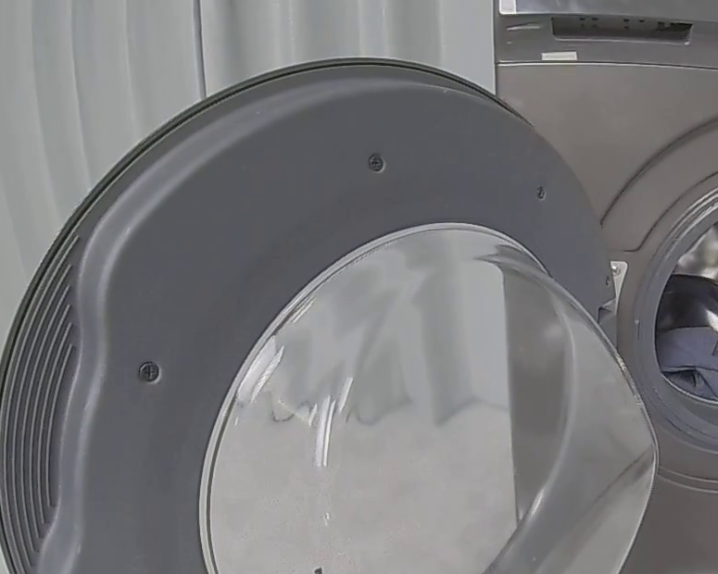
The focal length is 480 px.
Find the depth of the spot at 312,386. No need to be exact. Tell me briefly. The camera sees the spot at 312,386 at a depth of 23 centimeters.
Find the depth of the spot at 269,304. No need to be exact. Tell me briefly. The camera sees the spot at 269,304 at a depth of 21 centimeters.
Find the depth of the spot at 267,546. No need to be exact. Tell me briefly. The camera sees the spot at 267,546 at a depth of 23 centimeters.
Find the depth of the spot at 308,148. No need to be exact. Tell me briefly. The camera sees the spot at 308,148 at a depth of 21 centimeters.
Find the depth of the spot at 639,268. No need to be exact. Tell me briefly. The camera sees the spot at 639,268 at a depth of 41 centimeters.
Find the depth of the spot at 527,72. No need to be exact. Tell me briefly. The camera sees the spot at 527,72 at a depth of 39 centimeters.
